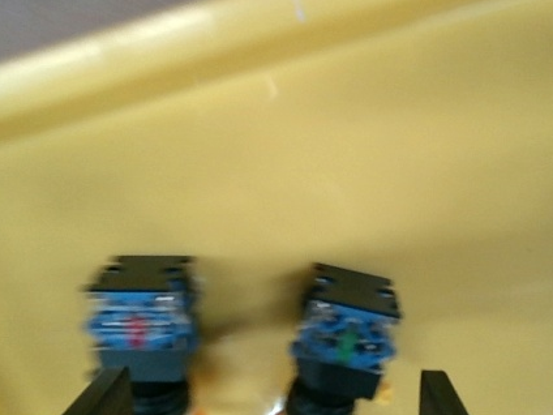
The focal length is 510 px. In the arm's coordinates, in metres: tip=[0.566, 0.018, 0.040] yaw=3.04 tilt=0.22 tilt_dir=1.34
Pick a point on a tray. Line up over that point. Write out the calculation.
Tray: at (481, 146)
Where the gripper would land: (291, 305)
Offset right in the image ≈ 0.072 m
Offset up in the image ≈ 0.068 m
Image right, in the arm's axes = (cos(yaw), sin(yaw)) = (cos(3.04), sin(3.04)) = (-0.995, 0.101)
Image up, in the arm's axes = (-sin(yaw), cos(yaw)) = (-0.101, -0.995)
Move = offset right × image right + offset up × image up = 0.072 × (-0.995, 0.101) + 0.068 × (-0.101, -0.995) = (-0.079, -0.060) m
Goal = tip + move = (0.566, 0.018) + (-0.079, -0.060) = (0.487, -0.042) m
Distance to move = √((-0.079)² + (-0.060)²) = 0.099 m
Lined up already (within 0.02 m)? 0.099 ≥ 0.02, so no
